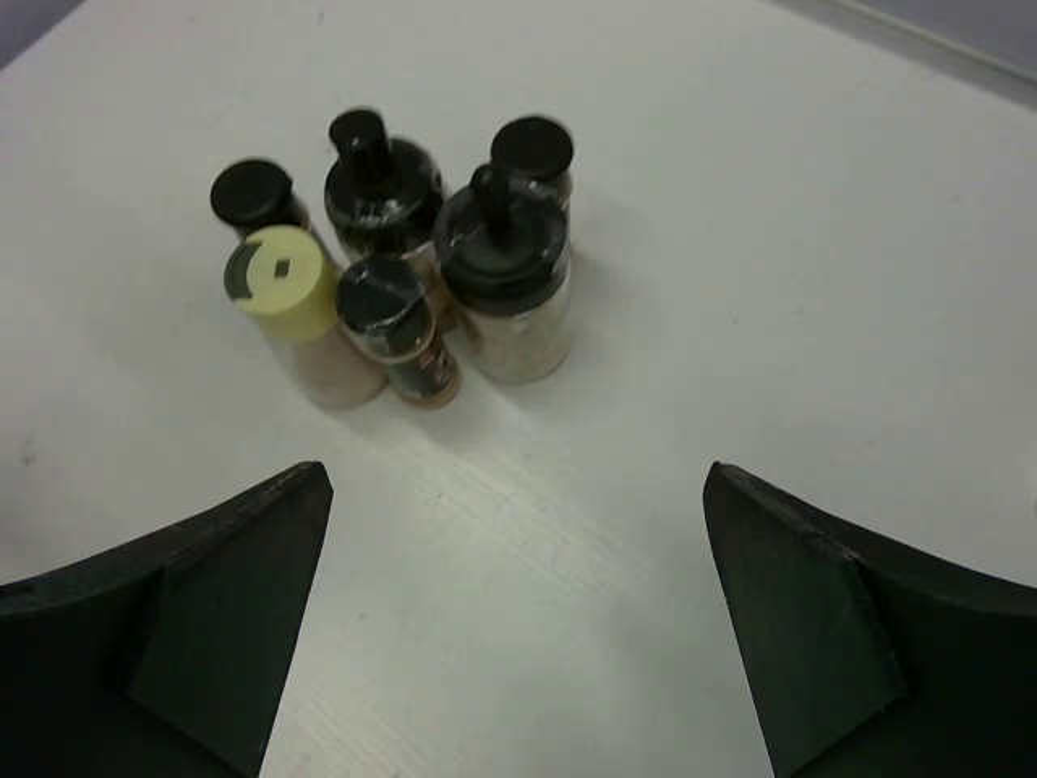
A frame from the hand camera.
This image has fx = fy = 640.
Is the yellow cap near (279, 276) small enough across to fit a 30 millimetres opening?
no
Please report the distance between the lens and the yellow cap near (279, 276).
28.9 centimetres
